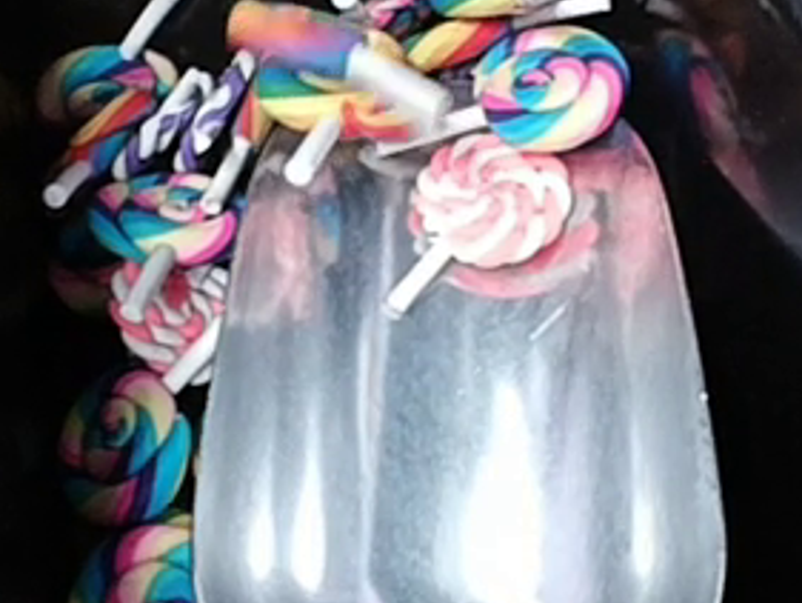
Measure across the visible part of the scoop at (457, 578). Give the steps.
Physical size ≈ 5.5 cm
Endpoints: (197, 587), (719, 570)
Size in the image = √((719 − 197)² + (587 − 570)²) = 522 px
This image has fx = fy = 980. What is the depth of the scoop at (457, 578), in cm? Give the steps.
Distance = focal length × physical size / size in the image = 980 × 5.5 / 522 = 10.3 cm
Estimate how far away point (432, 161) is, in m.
0.13
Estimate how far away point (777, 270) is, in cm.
12.1
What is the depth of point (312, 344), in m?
0.12
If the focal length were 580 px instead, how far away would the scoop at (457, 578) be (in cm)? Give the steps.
Distance = focal length × physical size / size in the image = 580 × 5.5 / 522 = 6.1 cm
